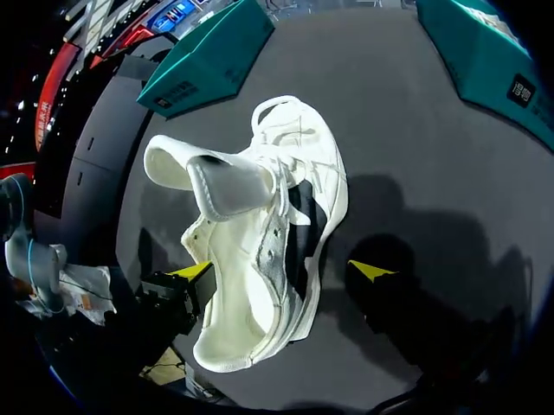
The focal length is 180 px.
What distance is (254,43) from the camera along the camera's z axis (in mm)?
323

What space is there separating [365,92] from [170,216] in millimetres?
433

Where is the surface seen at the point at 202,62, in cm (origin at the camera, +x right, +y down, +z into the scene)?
(-14.3, -24.7, 24.0)

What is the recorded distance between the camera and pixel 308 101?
0.247m

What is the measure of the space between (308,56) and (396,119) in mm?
217

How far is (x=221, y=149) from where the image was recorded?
0.311 meters

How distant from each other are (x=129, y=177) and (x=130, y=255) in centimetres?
36.2

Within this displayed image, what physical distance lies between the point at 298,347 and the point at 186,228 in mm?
277

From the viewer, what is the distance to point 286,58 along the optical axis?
0.973 feet

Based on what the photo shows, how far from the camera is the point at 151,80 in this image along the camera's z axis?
1.300 feet

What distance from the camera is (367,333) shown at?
0.146m

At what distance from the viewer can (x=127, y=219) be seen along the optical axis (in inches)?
20.54

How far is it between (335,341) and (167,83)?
1.832ft

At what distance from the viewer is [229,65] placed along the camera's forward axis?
290 millimetres

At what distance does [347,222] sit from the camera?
18.9cm

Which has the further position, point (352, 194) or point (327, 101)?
point (327, 101)

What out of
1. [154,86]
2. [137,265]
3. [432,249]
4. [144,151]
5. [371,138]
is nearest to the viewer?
[432,249]

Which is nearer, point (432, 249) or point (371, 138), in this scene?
point (432, 249)

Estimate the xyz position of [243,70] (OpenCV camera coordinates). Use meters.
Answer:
(-0.082, -0.283, 0.325)

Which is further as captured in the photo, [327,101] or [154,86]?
[154,86]

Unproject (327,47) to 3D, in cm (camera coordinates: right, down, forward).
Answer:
(9.0, -29.3, 25.7)

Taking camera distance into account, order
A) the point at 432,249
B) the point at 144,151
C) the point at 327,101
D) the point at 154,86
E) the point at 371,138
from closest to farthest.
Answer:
the point at 432,249
the point at 371,138
the point at 327,101
the point at 154,86
the point at 144,151

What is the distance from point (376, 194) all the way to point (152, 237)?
1.598 ft
